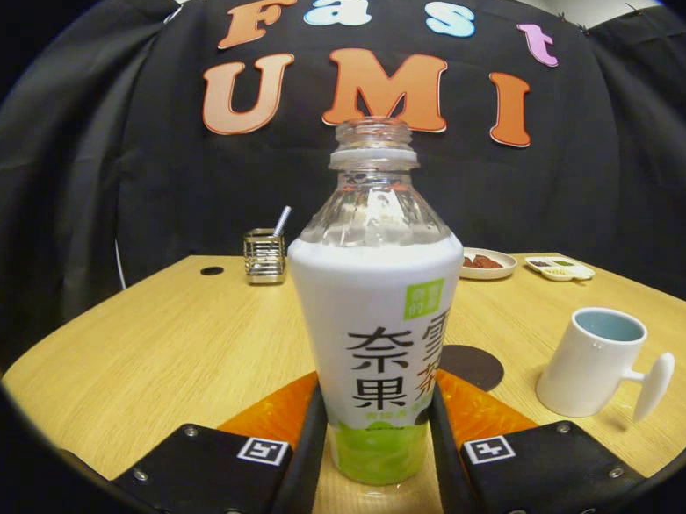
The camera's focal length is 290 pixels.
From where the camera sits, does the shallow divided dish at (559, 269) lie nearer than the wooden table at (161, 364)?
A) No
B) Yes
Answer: A
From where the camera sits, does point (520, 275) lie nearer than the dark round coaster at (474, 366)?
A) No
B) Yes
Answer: A
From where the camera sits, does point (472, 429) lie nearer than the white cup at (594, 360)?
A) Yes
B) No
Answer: A
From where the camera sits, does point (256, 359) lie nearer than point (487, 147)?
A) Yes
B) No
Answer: A
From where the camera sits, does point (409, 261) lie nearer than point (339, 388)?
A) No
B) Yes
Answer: B
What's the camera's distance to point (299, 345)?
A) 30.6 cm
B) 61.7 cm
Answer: A
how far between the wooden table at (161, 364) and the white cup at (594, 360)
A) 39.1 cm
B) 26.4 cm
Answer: A
